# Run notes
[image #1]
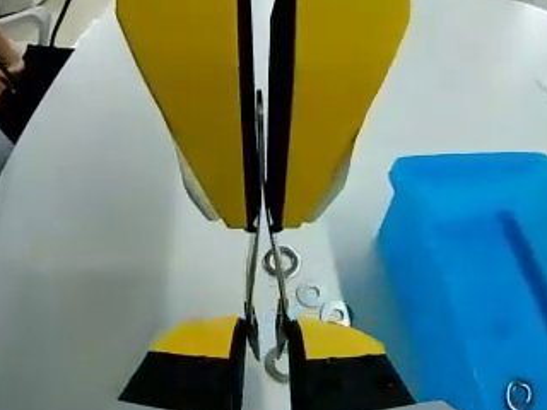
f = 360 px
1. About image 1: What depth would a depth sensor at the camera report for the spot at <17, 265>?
6.7 inches from the camera.
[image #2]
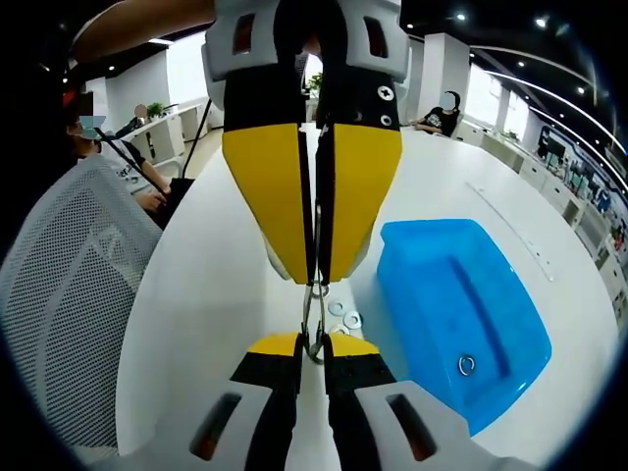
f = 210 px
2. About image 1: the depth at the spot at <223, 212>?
It's roughly 2.7 inches from the lens.
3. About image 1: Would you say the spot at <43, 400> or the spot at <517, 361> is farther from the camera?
Farther: the spot at <517, 361>
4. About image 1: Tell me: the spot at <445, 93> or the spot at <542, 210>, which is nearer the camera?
The closer one is the spot at <542, 210>.
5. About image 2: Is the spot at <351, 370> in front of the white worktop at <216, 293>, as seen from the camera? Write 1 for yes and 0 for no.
1
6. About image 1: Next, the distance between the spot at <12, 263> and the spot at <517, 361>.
About 11.2 inches.
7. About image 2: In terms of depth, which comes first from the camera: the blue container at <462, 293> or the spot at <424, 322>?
The nearer one is the spot at <424, 322>.
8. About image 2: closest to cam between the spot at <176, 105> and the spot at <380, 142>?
It looks like the spot at <380, 142> is nearer.
